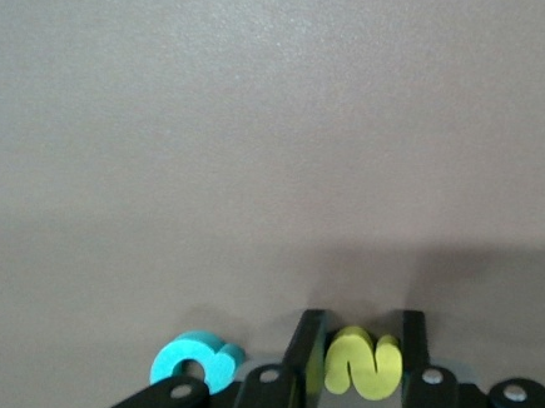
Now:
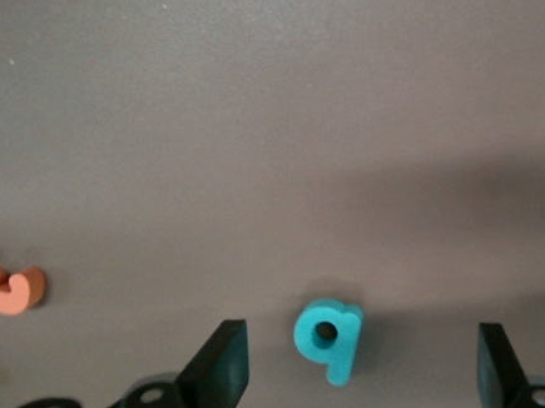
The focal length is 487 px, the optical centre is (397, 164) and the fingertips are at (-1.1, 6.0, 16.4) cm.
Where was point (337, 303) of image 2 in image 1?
[213, 339]
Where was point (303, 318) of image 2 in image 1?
[169, 349]
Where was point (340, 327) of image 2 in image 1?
[208, 367]
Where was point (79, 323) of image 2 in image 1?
out of view
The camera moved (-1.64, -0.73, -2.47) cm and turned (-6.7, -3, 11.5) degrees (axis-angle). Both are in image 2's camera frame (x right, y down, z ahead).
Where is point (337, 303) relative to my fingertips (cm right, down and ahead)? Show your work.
Same point in image 1: (213, 339)
Lens distortion: small
Corrected for the turn = (213, 339) rotated by (6.7, 3, -11.5) degrees = (278, 304)
Parallax in x = 278 − 337 = -59 px
Pixels from centre = 278 − 397 = -119 px
Depth = (focal length × move right − pixels from centre × move ahead) / parallax = (487 × (-1.64) − (-119) × (-2.47)) / (-59) = (-798.68 − 293.93) / (-59) = -1092.61 / (-59) = 18.5 cm
Right of the camera = (x − centre x) × depth / focal length = (337 − 397) × 18.5 / 487 = -2.3 cm
Down from the camera = (y − centre y) × depth / focal length = (303 − 164) × 18.5 / 487 = 5.3 cm
Offset = (right, down, depth) − fingertips = (-2.3, 5.3, 18.5) − (-1.1, 6.0, 16.4) = (-1.2, -0.7, 2.1) cm
Is that point where the fingertips would close? no
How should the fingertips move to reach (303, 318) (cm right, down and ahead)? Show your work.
Same point in image 1: (169, 349)
Lens distortion: small
Corrected for the turn = (169, 349) rotated by (6.7, 3, -11.5) degrees = (241, 320)
Parallax in x = 241 − 303 = -62 px
Pixels from centre = 241 − 397 = -156 px
Depth = (focal length × move right − pixels from centre × move ahead) / parallax = (487 × (-1.64) − (-156) × (-2.47)) / (-62) = (-798.68 − 385.32) / (-62) = -1184 / (-62) = 19.1 cm
Right of the camera = (x − centre x) × depth / focal length = (303 − 397) × 19.1 / 487 = -3.7 cm
Down from the camera = (y − centre y) × depth / focal length = (318 − 164) × 19.1 / 487 = 6.0 cm
Offset = (right, down, depth) − fingertips = (-3.7, 6.0, 19.1) − (-1.1, 6.0, 16.4) = (-2.6, 0.0, 2.7) cm
Is that point where the fingertips would close? no
